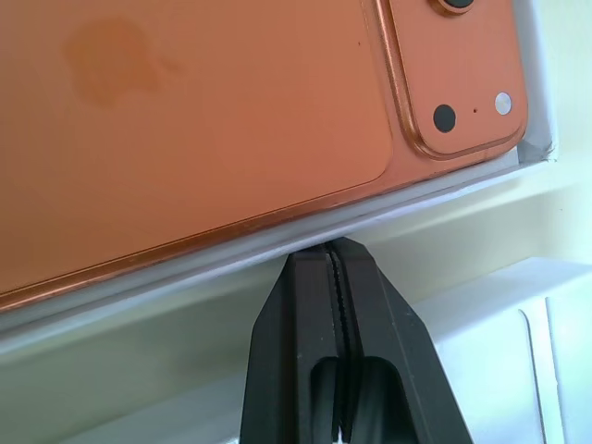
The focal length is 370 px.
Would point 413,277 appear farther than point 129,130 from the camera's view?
Yes

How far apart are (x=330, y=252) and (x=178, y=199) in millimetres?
35

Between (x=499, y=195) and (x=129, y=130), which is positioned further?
(x=499, y=195)

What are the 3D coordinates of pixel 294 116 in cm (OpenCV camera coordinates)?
(0.1, -2.4, 8.1)

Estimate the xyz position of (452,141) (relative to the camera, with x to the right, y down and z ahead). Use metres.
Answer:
(0.042, -0.021, 0.095)

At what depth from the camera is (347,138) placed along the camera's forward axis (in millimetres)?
85

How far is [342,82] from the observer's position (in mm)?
84

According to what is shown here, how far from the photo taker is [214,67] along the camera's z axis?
0.254ft

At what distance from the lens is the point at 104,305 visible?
0.251 ft

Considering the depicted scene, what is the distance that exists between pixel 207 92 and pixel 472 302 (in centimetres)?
9.2

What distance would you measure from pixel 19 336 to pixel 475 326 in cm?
10.9

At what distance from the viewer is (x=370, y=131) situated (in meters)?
0.087

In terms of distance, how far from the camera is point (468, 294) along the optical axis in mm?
110

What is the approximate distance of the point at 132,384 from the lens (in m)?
0.090

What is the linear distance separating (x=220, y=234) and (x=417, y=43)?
6.6 cm

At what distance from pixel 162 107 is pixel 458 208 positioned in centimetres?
8.8

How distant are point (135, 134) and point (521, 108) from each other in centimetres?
10.0

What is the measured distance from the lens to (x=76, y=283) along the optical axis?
7.4 centimetres

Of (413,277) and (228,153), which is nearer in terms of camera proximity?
(228,153)

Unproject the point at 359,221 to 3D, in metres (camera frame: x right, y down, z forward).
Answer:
(0.017, 0.000, 0.090)

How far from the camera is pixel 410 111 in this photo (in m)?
0.090
